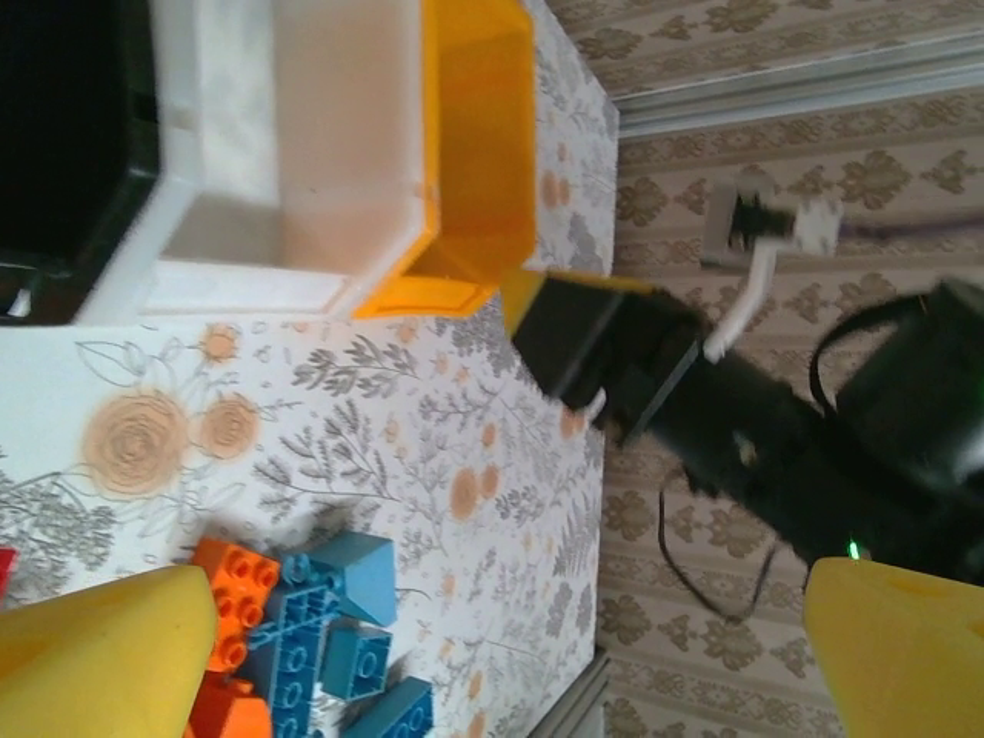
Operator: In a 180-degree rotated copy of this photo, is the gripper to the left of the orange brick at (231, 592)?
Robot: Yes
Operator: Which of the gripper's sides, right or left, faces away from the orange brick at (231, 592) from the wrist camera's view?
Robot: Right
